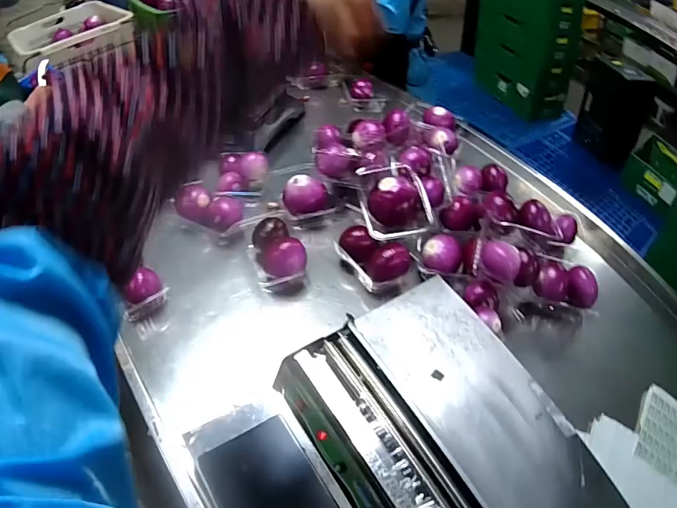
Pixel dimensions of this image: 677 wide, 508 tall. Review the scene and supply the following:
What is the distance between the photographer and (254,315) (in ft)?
2.84

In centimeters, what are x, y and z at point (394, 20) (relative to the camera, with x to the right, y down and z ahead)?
(21.9, -73.3, 133.2)

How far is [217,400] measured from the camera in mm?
698

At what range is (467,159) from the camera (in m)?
1.28

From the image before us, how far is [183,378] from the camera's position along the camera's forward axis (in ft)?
2.39

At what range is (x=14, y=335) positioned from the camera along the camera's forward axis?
0.488 ft

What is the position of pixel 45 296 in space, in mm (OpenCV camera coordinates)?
(-126, 17, 170)

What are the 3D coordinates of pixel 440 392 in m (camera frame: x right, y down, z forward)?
(0.140, 0.173, 0.573)

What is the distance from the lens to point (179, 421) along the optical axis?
65.9 cm

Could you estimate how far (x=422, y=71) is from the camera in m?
1.62

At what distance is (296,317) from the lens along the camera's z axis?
2.859 ft

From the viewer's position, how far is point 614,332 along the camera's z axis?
836 mm
